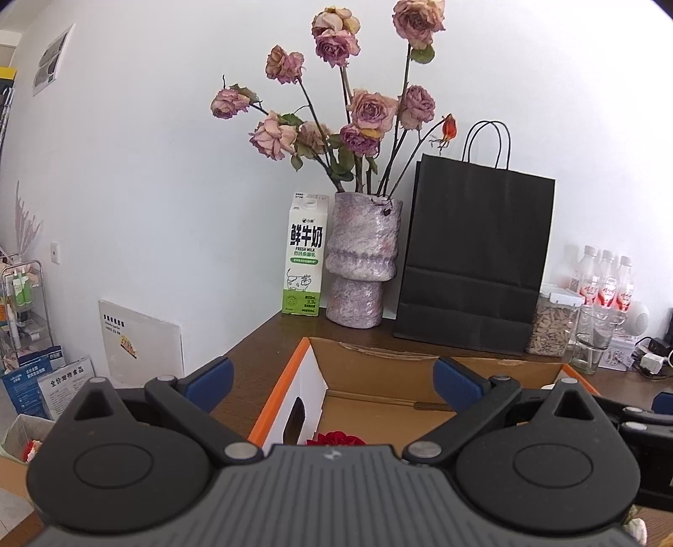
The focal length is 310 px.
Give a pixel on a red artificial flower, and its distance along the optical axis in cm. Answer: (337,439), 23.6 centimetres
Give a pixel on an open cardboard box, and its distance along the optical axis in cm. Answer: (379,370), 34.0 centimetres
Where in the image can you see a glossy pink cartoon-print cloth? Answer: No glossy pink cartoon-print cloth in view
